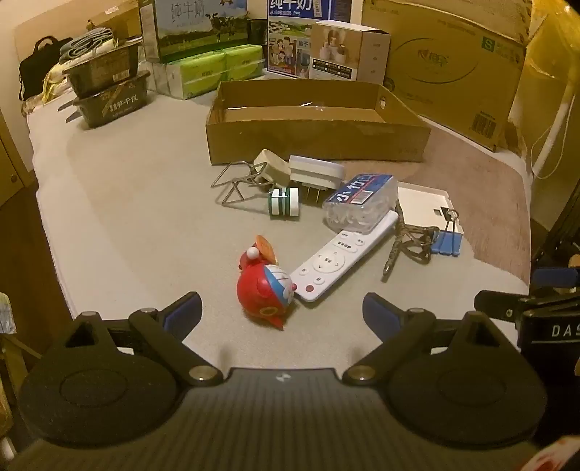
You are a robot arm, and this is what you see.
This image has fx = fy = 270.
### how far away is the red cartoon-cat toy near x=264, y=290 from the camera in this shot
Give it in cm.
19.4 cm

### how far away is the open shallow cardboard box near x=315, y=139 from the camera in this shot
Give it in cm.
35.4 cm

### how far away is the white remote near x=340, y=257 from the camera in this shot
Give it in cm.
24.5 cm

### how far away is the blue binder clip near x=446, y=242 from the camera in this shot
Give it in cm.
27.0 cm

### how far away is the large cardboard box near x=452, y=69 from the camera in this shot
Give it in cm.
42.1 cm

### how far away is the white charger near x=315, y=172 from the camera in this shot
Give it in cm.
28.6 cm

